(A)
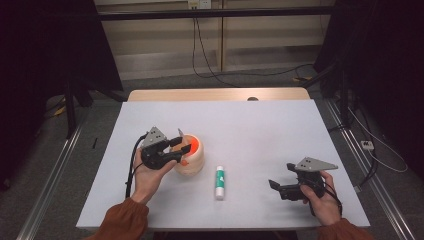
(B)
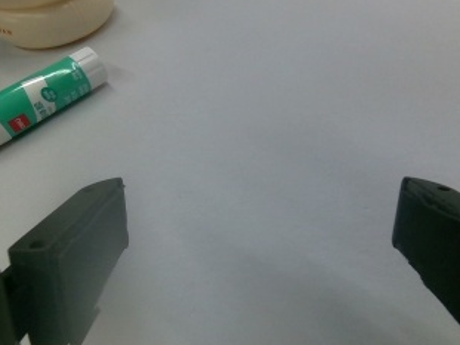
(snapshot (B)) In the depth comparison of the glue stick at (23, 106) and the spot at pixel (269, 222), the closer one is the spot at pixel (269, 222).
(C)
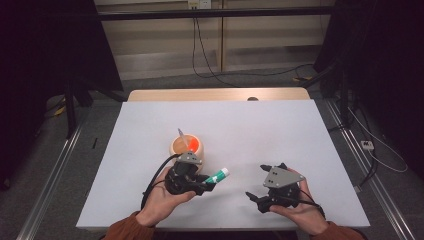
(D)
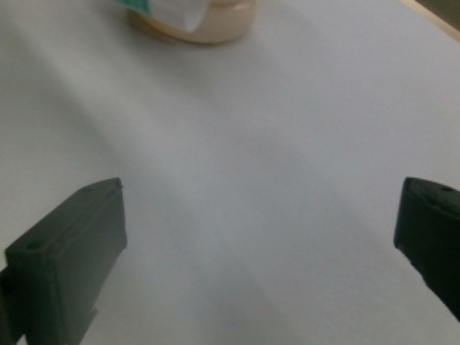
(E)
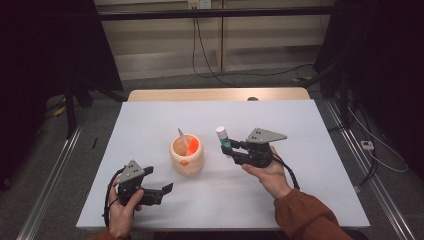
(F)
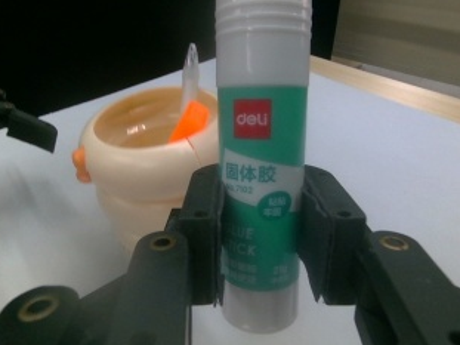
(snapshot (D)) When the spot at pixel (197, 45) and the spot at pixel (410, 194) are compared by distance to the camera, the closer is the spot at pixel (410, 194).
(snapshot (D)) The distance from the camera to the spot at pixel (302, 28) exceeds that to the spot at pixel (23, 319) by 236 millimetres.
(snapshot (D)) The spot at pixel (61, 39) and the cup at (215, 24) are 105 millimetres apart.
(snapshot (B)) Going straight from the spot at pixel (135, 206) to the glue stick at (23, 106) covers 95 millimetres.
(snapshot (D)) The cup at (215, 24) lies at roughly 227 millimetres from the camera.
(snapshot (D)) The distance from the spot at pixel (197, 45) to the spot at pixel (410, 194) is 203 millimetres.
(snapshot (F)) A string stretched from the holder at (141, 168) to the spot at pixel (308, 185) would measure 100 millimetres.
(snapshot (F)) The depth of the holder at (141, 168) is 165 millimetres.
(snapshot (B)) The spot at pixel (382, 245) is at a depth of 137 millimetres.
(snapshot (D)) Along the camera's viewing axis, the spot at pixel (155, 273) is 140 millimetres out.
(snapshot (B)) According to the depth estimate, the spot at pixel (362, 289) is 127 millimetres from the camera.
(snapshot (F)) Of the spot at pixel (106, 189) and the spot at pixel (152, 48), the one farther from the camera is the spot at pixel (152, 48).
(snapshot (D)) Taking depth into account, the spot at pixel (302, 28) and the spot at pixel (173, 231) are 237 millimetres apart.
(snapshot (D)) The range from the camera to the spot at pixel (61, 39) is 215 millimetres.
